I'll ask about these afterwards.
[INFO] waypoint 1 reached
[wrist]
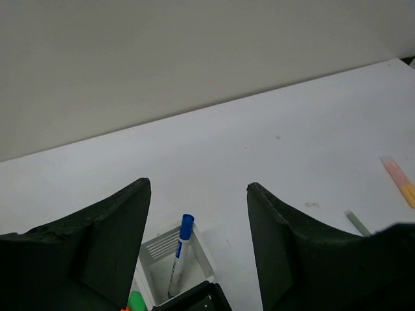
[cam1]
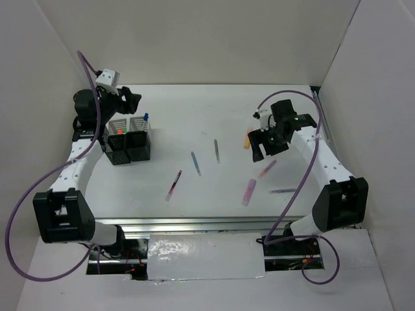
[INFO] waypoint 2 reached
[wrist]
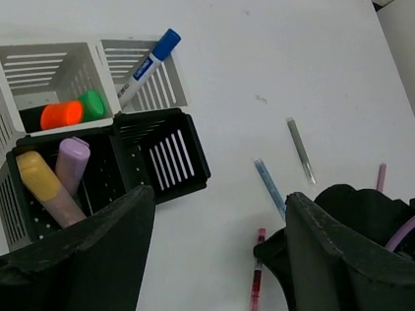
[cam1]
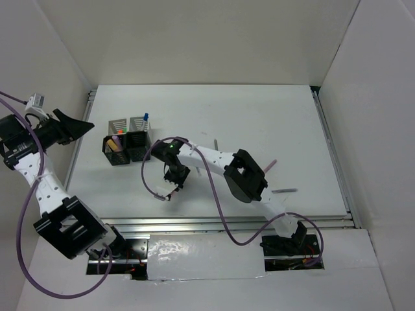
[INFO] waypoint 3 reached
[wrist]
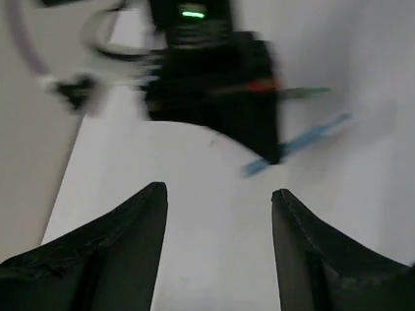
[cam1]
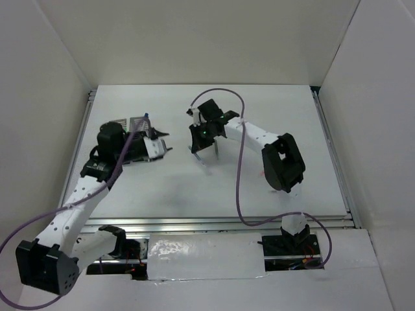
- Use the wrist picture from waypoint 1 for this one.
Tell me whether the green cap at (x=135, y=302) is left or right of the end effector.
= left
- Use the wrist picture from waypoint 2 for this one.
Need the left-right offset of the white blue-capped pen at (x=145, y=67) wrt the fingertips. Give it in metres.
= 0.09 left
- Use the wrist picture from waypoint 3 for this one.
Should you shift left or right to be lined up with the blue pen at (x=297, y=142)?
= right
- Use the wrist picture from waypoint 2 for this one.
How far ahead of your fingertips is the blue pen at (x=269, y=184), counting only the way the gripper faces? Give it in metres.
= 0.25
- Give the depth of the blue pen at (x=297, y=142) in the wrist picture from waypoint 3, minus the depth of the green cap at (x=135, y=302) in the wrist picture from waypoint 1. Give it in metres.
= 0.05
